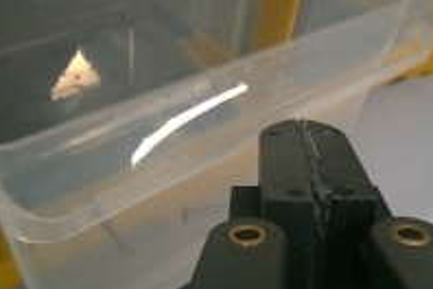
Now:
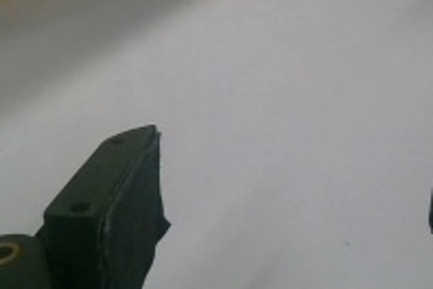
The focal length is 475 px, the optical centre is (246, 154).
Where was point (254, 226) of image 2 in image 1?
out of view
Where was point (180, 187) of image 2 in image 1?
out of view
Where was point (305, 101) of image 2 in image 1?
out of view
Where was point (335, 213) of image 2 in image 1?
out of view
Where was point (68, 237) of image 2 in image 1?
on the gripper
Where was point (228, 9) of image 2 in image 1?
out of view
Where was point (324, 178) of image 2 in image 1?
out of view
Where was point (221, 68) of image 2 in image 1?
out of view
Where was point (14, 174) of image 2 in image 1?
out of view
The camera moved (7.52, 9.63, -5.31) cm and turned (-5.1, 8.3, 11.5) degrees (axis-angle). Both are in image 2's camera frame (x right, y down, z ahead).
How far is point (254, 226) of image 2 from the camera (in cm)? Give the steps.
In image 1: out of view, so can't triangulate
Depth by eye ~ 17.9 cm
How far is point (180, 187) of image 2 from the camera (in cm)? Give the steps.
In image 1: out of view, so can't triangulate
Depth by eye ~ 18.7 cm
